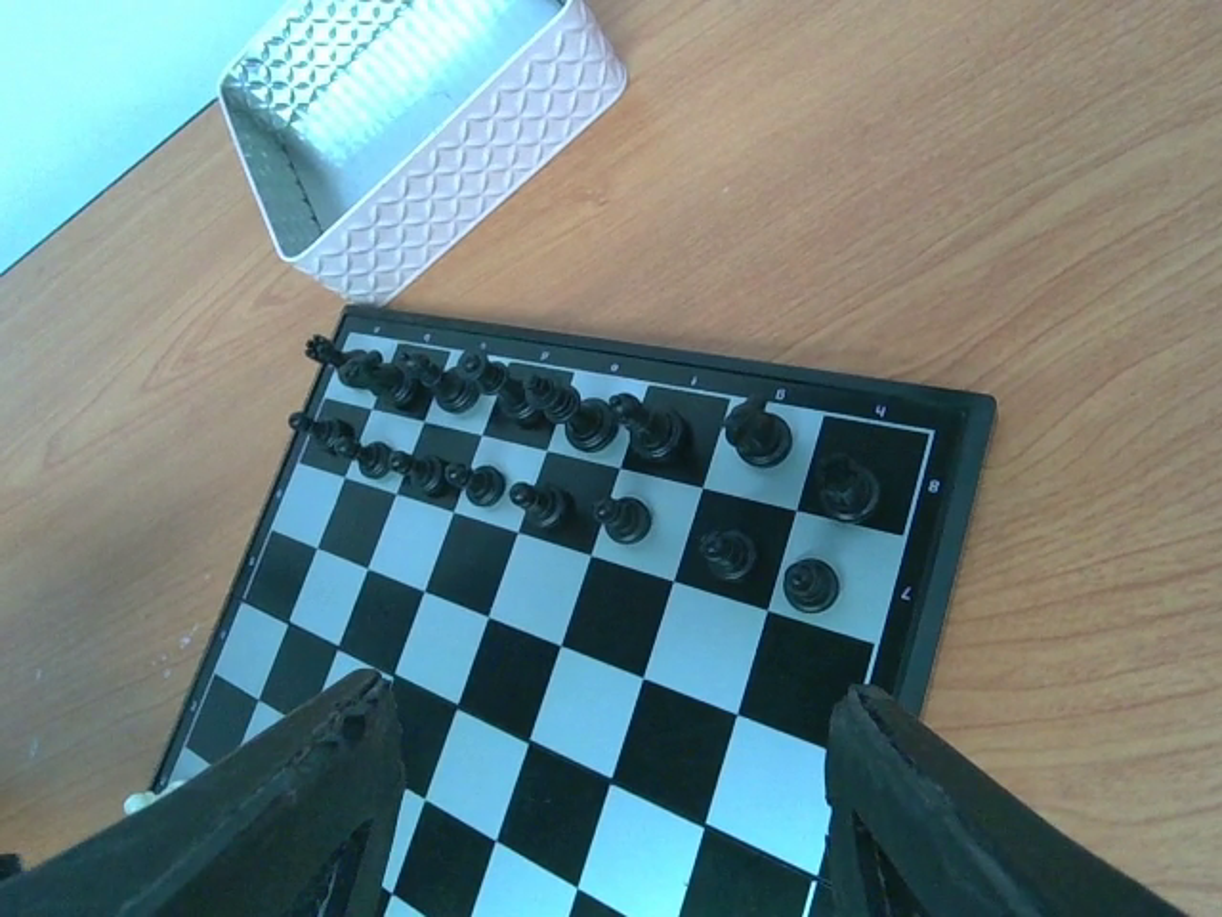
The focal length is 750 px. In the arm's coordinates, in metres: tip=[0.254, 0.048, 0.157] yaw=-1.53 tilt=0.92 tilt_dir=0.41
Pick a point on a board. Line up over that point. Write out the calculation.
Board: pixel (617, 707)
Spot straight below the gripper: (839, 719)
Offset right in the image ≈ -0.065 m
Offset up in the image ≈ 0.004 m
Image right, in the arm's axes = (cos(yaw), sin(yaw)) = (cos(-1.53), sin(-1.53)) = (0.041, -0.999)
Image up, in the arm's axes = (-sin(yaw), cos(yaw)) = (0.999, 0.041)
Move = offset right × image right + offset up × image up = -0.065 × (0.041, -0.999) + 0.004 × (0.999, 0.041) = (0.001, 0.065) m
Target = tip + move = (0.254, 0.048) + (0.001, 0.065) = (0.255, 0.113) m
Distance to move = √(0.001² + 0.065²) = 0.065 m
Lined up already (within 0.02 m)? 0.065 ≥ 0.02, so no
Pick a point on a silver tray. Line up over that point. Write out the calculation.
Silver tray: pixel (388, 119)
Spot straight below the gripper: (839, 719)
Offset right in the image ≈ -0.211 m
Offset up in the image ≈ 0.315 m
Image right, in the arm's axes = (cos(yaw), sin(yaw)) = (cos(-1.53), sin(-1.53)) = (0.041, -0.999)
Image up, in the arm's axes = (-sin(yaw), cos(yaw)) = (0.999, 0.041)
Move = offset right × image right + offset up × image up = -0.211 × (0.041, -0.999) + 0.315 × (0.999, 0.041) = (0.306, 0.224) m
Target = tip + move = (0.254, 0.048) + (0.306, 0.224) = (0.560, 0.272) m
Distance to move = √(0.306² + 0.224²) = 0.379 m
Lined up already (within 0.02 m)? 0.379 ≥ 0.02, so no
